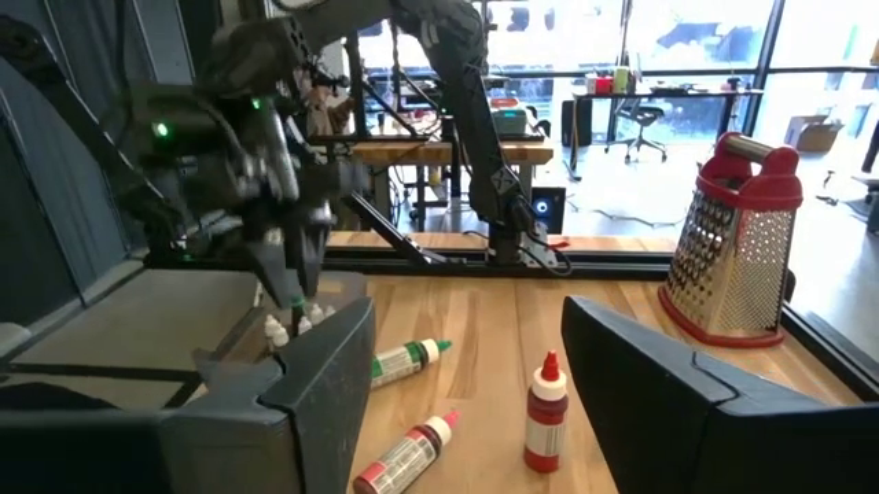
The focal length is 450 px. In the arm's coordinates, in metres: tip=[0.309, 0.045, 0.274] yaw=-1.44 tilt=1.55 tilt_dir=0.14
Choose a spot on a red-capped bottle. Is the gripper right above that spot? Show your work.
Red-capped bottle: pixel (547, 393)
Spot straight below the gripper: below the image
Offset right in the image ~ 0.066 m
Offset up in the image ~ 0.201 m
Image right, in the arm's axes = (cos(yaw), sin(yaw)) = (cos(-1.44), sin(-1.44)) = (0.130, -0.991)
Image up, in the arm's axes = (-sin(yaw), cos(yaw)) = (0.991, 0.130)
Move = offset right * image right + offset up * image up = 0.066 * (0.130, -0.991) + 0.201 * (0.991, 0.130) = (0.208, -0.039) m
New position = tip + move = (0.309, 0.045) + (0.208, -0.039) = (0.517, 0.006) m
Distance to move = sqrt(0.208**2 + (-0.039)**2) = 0.212 m
Lined up (within 0.02 m)? 0.212 >= 0.02, so no
